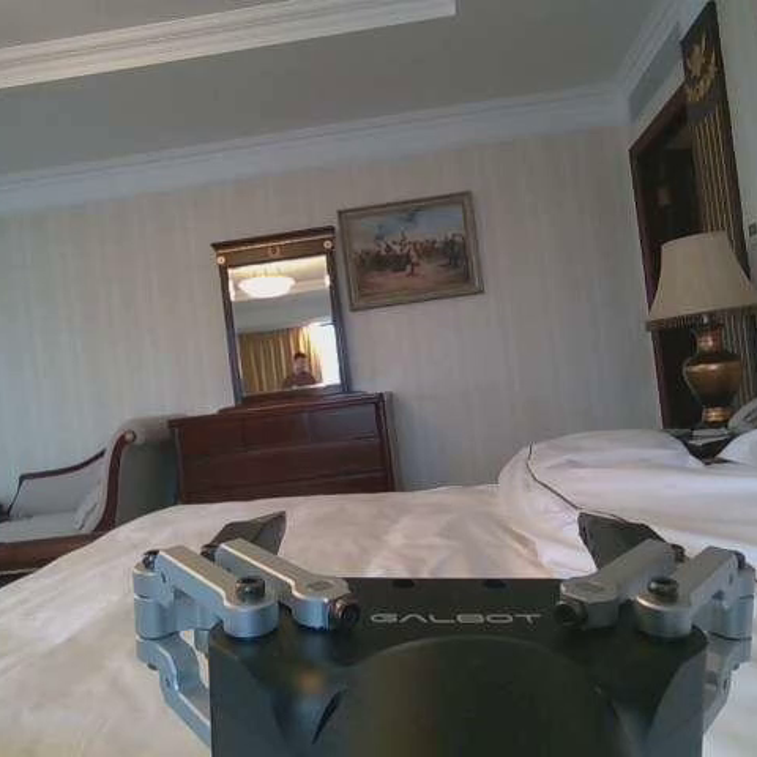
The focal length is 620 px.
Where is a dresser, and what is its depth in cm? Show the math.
Pixel: (305, 445)
Edges: (177, 454), (389, 440)
Apparent span = √((389 - 177)² + (454 - 440)²) = 212 px
True span ≈ 109.4 cm
Distance from the camera = focal length × true span / apparent span = 620 × 109.4 / 212 = 319.9 cm
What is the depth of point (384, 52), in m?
2.786
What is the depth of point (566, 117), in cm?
342.2
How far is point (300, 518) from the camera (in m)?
1.345
